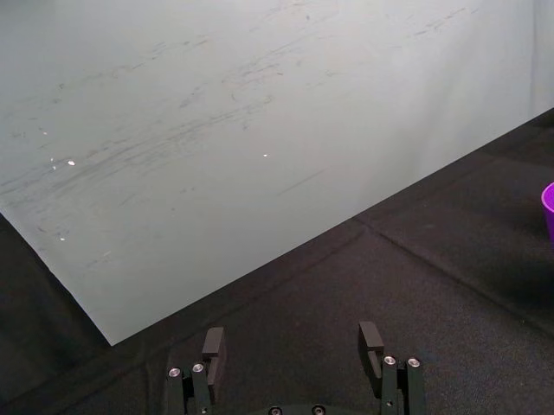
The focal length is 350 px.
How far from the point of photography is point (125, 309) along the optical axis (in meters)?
0.700

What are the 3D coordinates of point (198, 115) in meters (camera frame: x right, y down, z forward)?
(-0.151, -0.171, 0.636)

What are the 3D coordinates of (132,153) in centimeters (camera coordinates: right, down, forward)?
(-27.4, -10.1, 63.5)

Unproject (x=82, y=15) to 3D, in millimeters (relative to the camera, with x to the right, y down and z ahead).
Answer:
(-336, -328, 578)

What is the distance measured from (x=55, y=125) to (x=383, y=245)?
1.951 feet

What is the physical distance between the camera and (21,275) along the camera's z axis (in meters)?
0.614

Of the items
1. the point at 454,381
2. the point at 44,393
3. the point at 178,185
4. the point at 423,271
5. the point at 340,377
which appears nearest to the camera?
the point at 454,381

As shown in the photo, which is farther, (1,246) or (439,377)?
(1,246)

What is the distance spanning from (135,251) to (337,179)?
43.3 cm

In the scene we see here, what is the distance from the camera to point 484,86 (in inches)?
29.15

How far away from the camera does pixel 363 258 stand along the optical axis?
0.487 meters

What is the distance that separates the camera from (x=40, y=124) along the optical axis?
604mm

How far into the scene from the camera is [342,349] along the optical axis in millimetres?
363

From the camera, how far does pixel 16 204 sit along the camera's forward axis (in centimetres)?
62.2

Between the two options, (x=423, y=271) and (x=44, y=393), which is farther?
(x=44, y=393)

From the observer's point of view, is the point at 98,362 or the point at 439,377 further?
the point at 98,362

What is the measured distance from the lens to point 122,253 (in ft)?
2.227

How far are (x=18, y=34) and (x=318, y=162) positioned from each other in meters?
0.569

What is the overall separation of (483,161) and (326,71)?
12.61 inches

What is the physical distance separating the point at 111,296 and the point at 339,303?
496mm

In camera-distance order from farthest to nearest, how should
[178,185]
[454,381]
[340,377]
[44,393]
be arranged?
[178,185], [44,393], [340,377], [454,381]

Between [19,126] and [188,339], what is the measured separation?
0.482m

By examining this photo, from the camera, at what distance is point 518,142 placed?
1.859ft
